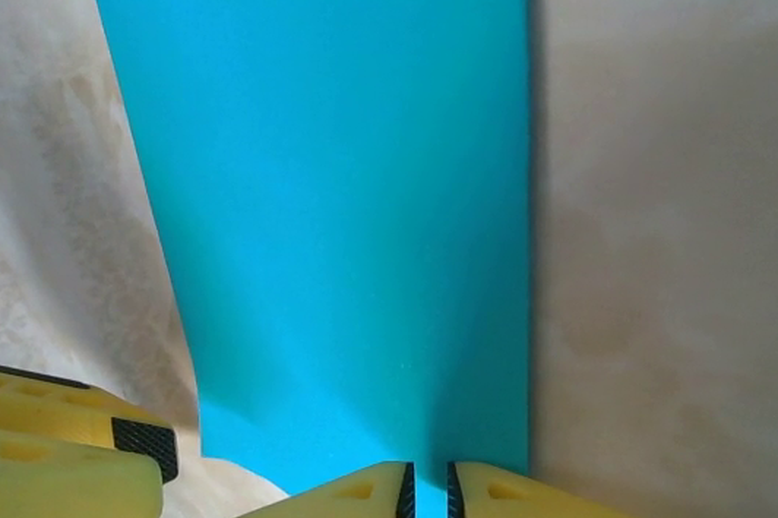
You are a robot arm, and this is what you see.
how far forward must the claw go to be level with the sheet near 341,207
Roughly 2cm
Compared with the jaws, is the sheet near 341,207 on the left or the right?
Left
Before grasping, in my camera's picture, do I need to go up or down to point straight at the sheet near 341,207?
Up
